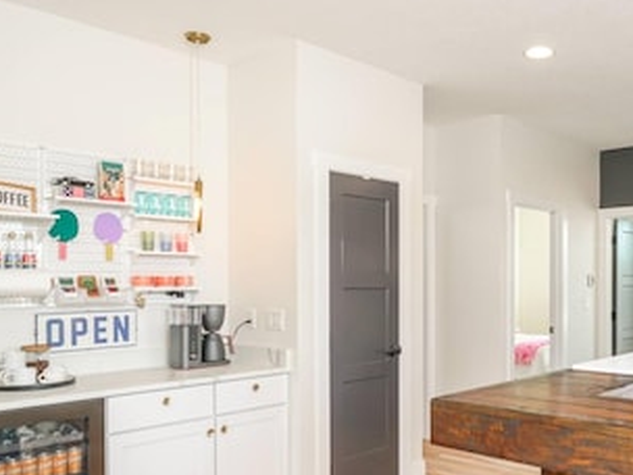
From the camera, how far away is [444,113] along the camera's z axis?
4.89 metres

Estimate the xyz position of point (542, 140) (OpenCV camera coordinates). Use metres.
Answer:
(2.00, -0.86, 5.23)

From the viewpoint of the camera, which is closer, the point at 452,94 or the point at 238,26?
the point at 238,26

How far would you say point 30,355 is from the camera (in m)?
3.26

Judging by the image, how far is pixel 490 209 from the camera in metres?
4.78

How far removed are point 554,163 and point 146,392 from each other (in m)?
3.96

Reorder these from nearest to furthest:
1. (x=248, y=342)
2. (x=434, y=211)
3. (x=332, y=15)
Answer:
(x=332, y=15)
(x=248, y=342)
(x=434, y=211)

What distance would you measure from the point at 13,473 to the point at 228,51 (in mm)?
2454

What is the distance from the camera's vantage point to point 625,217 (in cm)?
568

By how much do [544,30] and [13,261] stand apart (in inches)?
114

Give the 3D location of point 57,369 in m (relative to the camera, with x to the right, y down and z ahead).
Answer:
(-1.13, 0.62, 3.09)

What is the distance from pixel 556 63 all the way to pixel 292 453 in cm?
280

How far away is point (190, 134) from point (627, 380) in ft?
10.3

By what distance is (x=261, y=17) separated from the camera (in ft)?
11.0

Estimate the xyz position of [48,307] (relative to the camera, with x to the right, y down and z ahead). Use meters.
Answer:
(-1.29, 0.37, 3.45)

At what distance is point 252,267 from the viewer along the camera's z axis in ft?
12.7

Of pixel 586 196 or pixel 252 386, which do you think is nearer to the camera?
pixel 252 386

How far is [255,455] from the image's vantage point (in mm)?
3362

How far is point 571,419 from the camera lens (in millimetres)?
1105

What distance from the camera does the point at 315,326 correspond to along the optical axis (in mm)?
3557

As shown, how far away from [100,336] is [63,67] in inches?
55.4

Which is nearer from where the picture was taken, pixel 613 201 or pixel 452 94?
pixel 452 94

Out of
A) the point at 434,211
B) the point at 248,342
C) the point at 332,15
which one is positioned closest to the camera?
the point at 332,15
